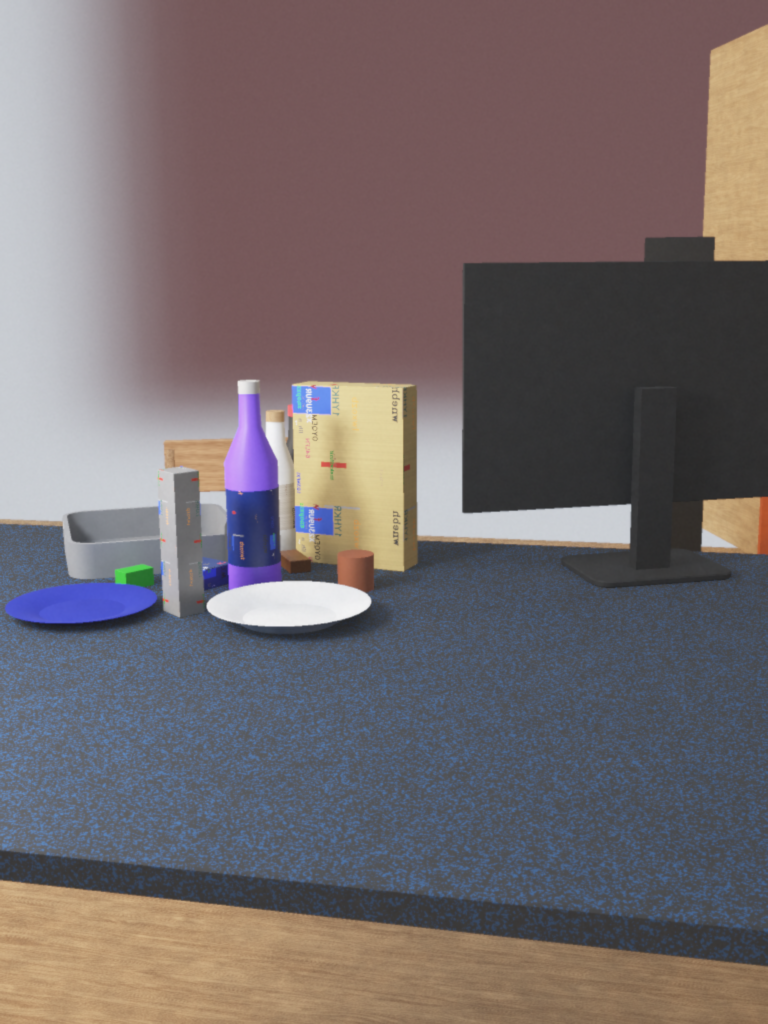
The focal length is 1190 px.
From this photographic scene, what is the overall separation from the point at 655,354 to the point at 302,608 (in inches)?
25.14

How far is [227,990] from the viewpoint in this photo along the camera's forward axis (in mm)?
2366

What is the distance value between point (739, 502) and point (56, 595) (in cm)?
490.1

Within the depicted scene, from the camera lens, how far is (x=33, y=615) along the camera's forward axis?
5.181 feet

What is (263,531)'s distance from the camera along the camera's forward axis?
168.7 centimetres

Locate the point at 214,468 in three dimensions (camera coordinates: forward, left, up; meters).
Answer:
(4.006, 0.570, 0.146)

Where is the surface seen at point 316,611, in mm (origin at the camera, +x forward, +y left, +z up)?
(1599, 91, -134)

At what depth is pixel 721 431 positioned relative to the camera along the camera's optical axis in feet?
5.888

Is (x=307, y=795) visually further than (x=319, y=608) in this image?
No

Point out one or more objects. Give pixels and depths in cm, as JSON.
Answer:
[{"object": "box", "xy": [181, 541], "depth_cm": 157.3}]

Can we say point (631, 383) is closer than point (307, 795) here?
No

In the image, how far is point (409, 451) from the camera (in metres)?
1.807

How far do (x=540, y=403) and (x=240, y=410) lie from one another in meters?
0.431

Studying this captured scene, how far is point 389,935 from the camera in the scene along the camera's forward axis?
2.556 meters

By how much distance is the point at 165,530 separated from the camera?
5.209ft

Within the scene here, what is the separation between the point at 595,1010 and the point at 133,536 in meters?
1.264

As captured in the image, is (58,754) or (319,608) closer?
(58,754)

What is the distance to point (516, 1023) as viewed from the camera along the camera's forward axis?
7.393 ft
